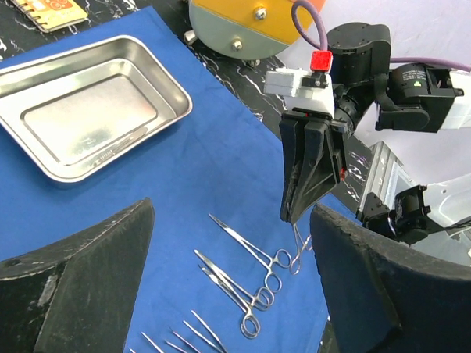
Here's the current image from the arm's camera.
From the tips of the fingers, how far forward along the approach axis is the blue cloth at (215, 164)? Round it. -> 25 cm.
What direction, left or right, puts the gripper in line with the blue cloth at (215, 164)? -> Going by the photo, left.
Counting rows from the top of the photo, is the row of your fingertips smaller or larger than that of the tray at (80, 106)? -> The row number is larger for the fingertips.
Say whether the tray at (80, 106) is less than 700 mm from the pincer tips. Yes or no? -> yes
